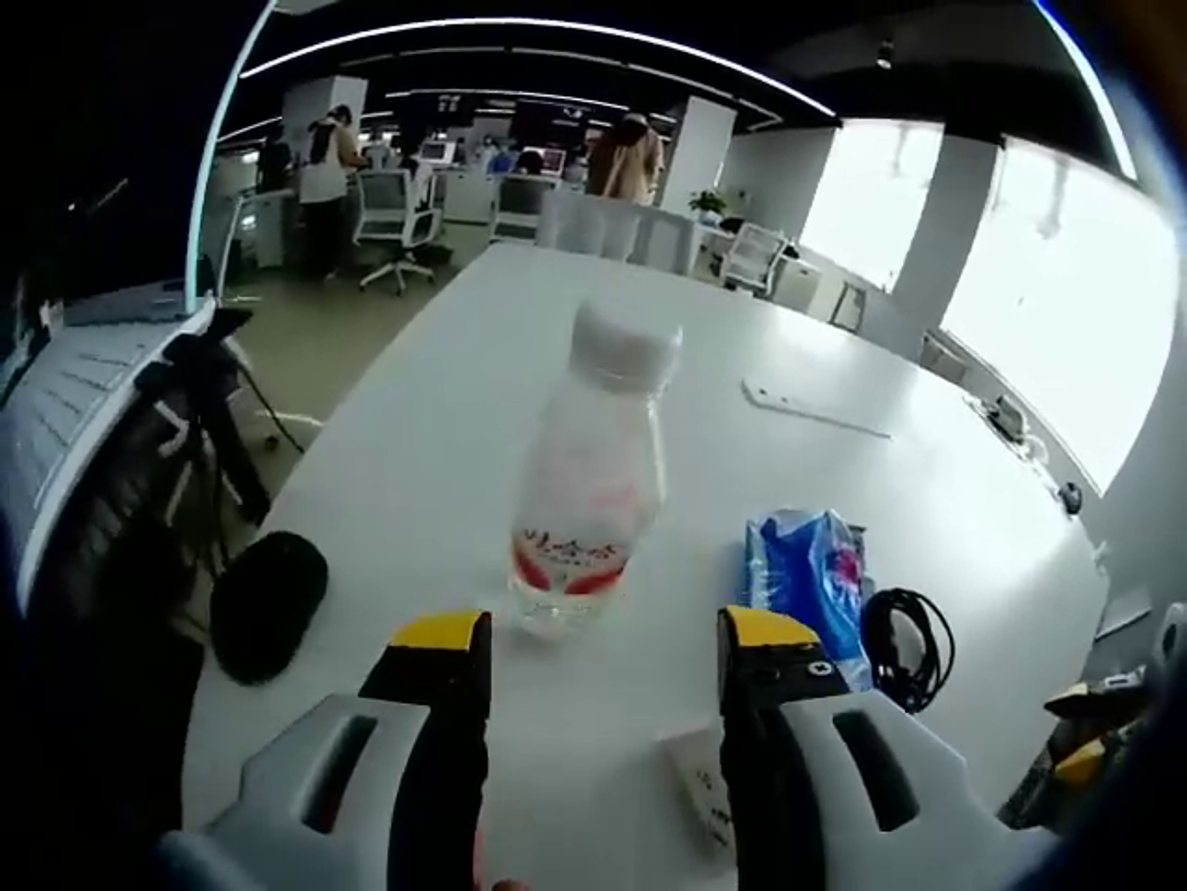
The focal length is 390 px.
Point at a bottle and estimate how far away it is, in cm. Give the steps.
Location: (590, 496)
Opposite edges: (530, 455), (662, 483)
Span in pixels = √((662 − 530)² + (483 − 455)²) = 135 px
Real span ≈ 4.7 cm
Depth = focal length × real span / span in pixels = 390 × 4.7 / 135 = 13.6 cm
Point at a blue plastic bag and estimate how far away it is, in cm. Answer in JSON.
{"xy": [805, 557], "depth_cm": 23.6}
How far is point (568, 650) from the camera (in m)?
0.196
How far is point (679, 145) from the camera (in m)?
4.146
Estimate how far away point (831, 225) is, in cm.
325.4
